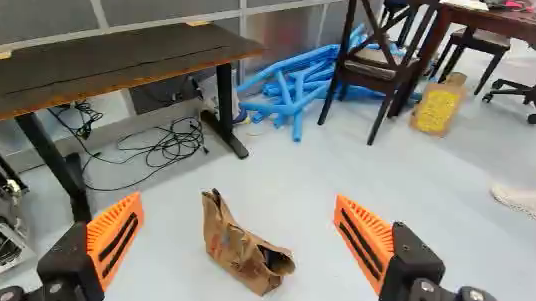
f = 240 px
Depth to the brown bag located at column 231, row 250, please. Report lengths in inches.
33.9in
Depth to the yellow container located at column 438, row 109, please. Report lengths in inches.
62.3in
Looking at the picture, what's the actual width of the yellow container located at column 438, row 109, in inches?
9.5in
